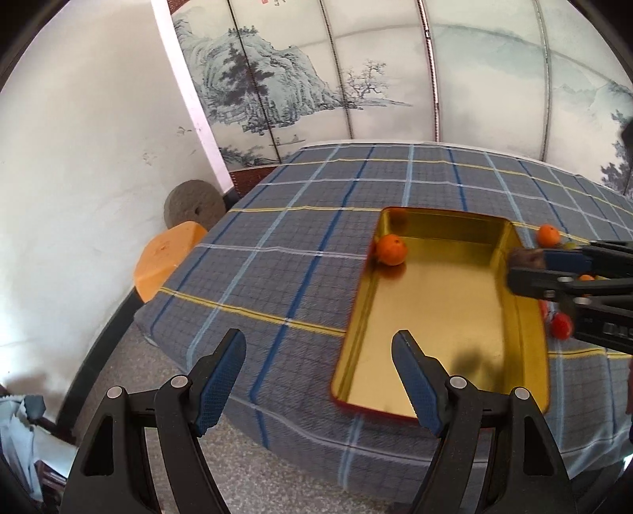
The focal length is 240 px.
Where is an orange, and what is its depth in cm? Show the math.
Pixel: (392, 250)
Edges: (385, 264), (397, 236)
Span in pixels = √((397 − 385)² + (264 − 236)²) = 30 px
Real span ≈ 3.5 cm
Depth = focal length × real span ÷ span in pixels = 240 × 3.5 ÷ 30 = 28.0 cm
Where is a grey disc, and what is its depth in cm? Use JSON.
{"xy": [194, 200], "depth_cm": 142.7}
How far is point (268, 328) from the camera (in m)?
0.258
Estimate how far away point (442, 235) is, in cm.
28.4
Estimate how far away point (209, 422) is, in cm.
6.4
